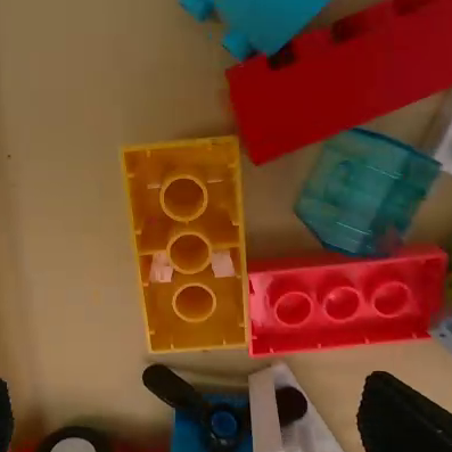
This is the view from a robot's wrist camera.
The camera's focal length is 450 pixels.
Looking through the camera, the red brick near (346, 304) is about 15.3 cm away.
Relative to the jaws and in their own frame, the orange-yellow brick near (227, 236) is 1.2 cm right, 1.4 cm up and 5.2 cm forward.
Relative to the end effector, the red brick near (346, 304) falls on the right.
